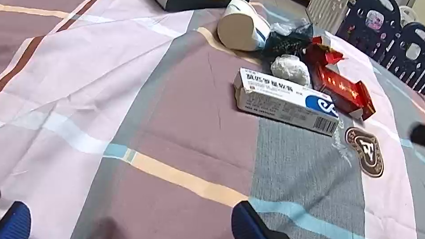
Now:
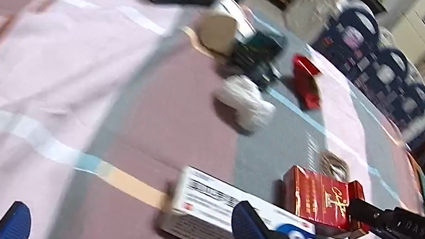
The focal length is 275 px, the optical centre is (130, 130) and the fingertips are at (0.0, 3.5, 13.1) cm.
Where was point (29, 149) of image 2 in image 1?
[60, 142]
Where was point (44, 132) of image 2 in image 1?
[73, 127]
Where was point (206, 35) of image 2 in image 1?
[222, 34]
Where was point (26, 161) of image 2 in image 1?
[58, 153]
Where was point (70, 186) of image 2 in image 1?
[97, 171]
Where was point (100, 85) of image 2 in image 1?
[122, 84]
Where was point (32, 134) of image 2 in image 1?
[62, 127]
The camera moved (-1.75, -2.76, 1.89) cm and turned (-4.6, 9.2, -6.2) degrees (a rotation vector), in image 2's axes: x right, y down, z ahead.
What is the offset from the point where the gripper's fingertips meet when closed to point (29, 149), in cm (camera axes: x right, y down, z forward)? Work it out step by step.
In image 1: (60, 142)
Lens distortion: small
With the camera's turn undone = (60, 142) rotated by (4.6, -9.2, 6.2) degrees = (11, 109)
Parallax in y = 109 - 149 = -40 px
Pixels from centre = 109 - 130 = -21 px
Depth = (focal length * move down - pixels from centre * move ahead) / parallax = (275 * (-2.76) - (-21) * 1.89) / (-40) = (-759 - (-39.69)) / (-40) = -719.31 / (-40) = 18.0 cm
Right of the camera ≈ -6.9 cm
Down from the camera ≈ 1.3 cm
Offset = (right, down, depth) - fingertips = (-6.9, 1.3, 18.0) - (0.0, 3.5, 13.1) = (-6.9, -2.2, 4.9) cm
Between the fingers? no
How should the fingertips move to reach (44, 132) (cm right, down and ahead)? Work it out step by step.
In image 1: (73, 127)
Lens distortion: small
With the camera's turn undone = (73, 127) rotated by (4.6, -9.2, 6.2) degrees = (27, 95)
Parallax in y = 95 - 132 = -37 px
Pixels from centre = 95 - 130 = -35 px
Depth = (focal length * move down - pixels from centre * move ahead) / parallax = (275 * (-2.76) - (-35) * 1.89) / (-37) = (-759 - (-66.15)) / (-37) = -692.85 / (-37) = 18.7 cm
Right of the camera ≈ -6.0 cm
Down from the camera ≈ 0.1 cm
Offset = (right, down, depth) - fingertips = (-6.0, 0.1, 18.7) - (0.0, 3.5, 13.1) = (-6.0, -3.4, 5.6) cm
Between the fingers? no
